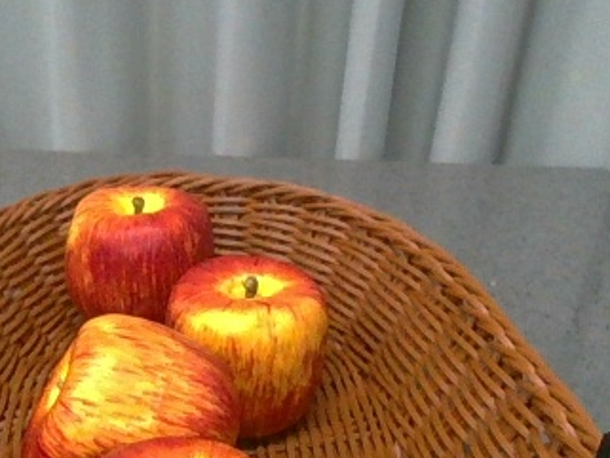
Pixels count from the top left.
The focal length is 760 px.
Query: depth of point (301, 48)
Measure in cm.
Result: Point (301, 48) sits about 64.8 cm away.
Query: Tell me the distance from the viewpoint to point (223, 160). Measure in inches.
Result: It's roughly 25.5 in from the lens.
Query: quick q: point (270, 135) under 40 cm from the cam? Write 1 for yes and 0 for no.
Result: 0
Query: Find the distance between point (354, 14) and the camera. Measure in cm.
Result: The camera is 61.7 cm from point (354, 14).
